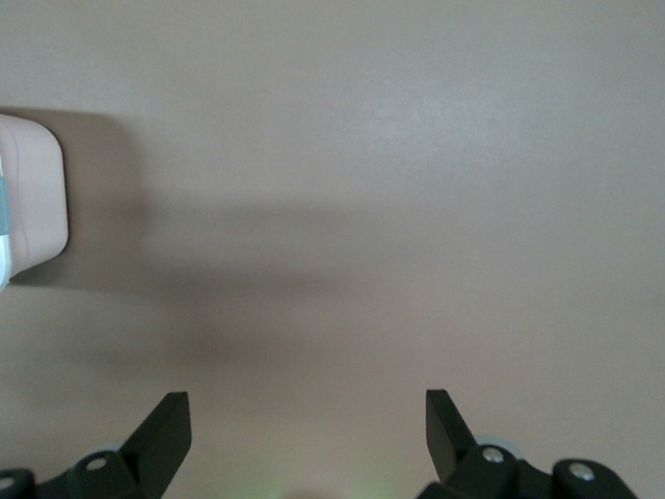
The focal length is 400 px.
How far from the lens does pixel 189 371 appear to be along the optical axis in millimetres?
624

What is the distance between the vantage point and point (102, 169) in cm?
56.1

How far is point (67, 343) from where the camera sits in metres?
0.629

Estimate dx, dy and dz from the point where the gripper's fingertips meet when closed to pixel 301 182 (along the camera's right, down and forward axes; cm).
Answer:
(-3.4, -15.3, 38.2)

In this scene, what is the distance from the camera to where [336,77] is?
513 mm

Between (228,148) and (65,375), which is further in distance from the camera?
(65,375)

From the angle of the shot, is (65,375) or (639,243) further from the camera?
(65,375)

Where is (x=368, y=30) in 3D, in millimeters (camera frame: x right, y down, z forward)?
(41, -275, 498)

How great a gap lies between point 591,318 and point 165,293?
614mm

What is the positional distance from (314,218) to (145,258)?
256 mm

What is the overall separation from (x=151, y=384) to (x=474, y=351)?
0.501m

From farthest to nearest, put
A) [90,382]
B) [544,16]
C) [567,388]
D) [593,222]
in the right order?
[90,382] > [567,388] > [593,222] > [544,16]

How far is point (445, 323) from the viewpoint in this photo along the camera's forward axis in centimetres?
57.6

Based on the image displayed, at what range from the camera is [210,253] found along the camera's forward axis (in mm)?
578

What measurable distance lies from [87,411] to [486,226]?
0.689m

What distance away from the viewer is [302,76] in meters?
0.515

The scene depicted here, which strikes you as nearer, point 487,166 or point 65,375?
point 487,166

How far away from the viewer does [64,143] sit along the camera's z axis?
55.4 cm

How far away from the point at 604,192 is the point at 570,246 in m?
0.080

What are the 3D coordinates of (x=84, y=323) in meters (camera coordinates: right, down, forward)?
(-0.388, 0.113, 0.619)

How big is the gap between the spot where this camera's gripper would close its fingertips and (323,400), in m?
0.486

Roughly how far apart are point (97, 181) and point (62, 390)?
353 millimetres

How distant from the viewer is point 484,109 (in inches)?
20.01

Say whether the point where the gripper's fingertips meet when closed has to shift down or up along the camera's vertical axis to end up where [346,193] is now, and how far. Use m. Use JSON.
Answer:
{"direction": "up", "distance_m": 0.137}

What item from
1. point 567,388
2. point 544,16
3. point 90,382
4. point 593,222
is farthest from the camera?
point 90,382

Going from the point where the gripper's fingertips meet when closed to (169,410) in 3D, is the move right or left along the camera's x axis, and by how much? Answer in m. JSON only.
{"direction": "left", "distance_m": 0.050}

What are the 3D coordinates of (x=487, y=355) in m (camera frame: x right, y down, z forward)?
(0.222, 0.151, 0.582)
